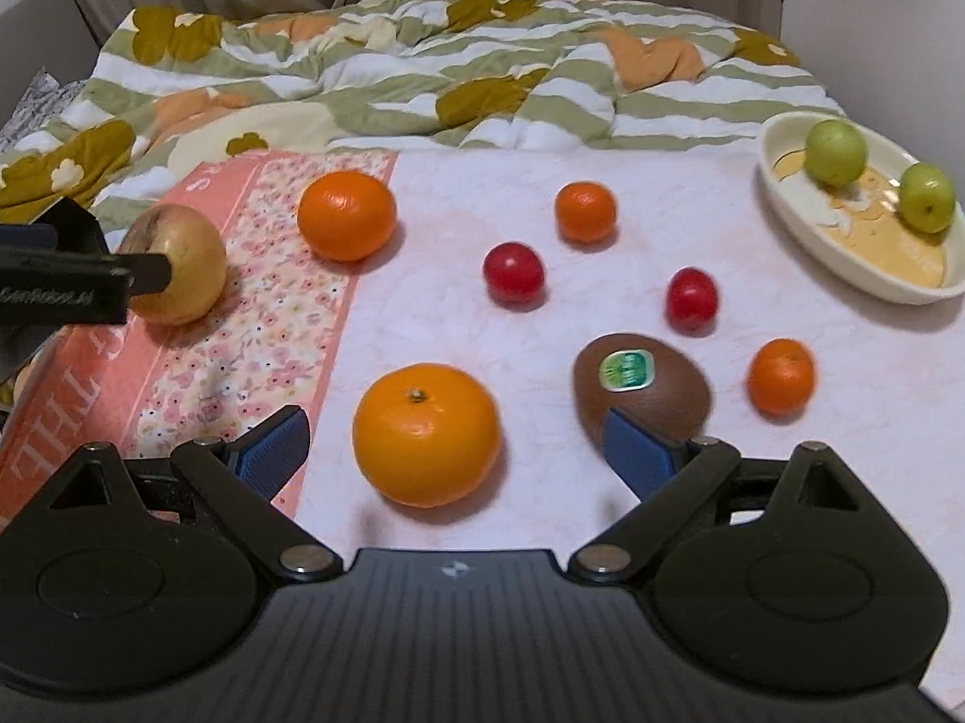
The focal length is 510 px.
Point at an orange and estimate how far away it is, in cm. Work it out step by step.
Location: (426, 435)
Opposite edges: (354, 454), (499, 417)
Size in the image = sqrt((499 - 354)^2 + (454 - 417)^2) = 150 px
True size ≈ 5.7 cm
Distance from the camera = focal length * true size / size in the image = 510 * 5.7 / 150 = 19.4 cm
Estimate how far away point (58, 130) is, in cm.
79.4
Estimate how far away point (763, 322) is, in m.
0.24
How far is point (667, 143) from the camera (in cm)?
67.6
